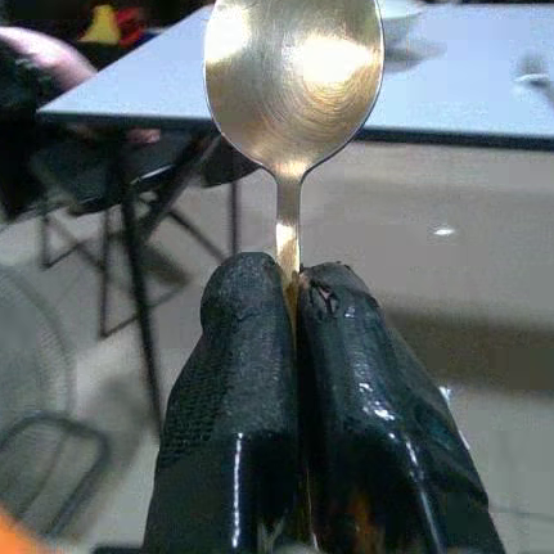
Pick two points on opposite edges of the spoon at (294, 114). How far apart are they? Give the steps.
Actual size ≈ 3.7 cm
Opposite edges: (212, 114), (369, 114)
Apparent size = 369 - 212 = 157 px
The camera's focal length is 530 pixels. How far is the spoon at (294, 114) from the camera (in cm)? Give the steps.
Depth = focal length · actual size / apparent size = 530 · 3.7 / 157 = 12.5 cm
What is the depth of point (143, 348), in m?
0.827
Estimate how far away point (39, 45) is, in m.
1.008
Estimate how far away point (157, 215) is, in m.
0.820
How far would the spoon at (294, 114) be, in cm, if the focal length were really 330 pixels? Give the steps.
Depth = focal length · actual size / apparent size = 330 · 3.7 / 157 = 7.8 cm
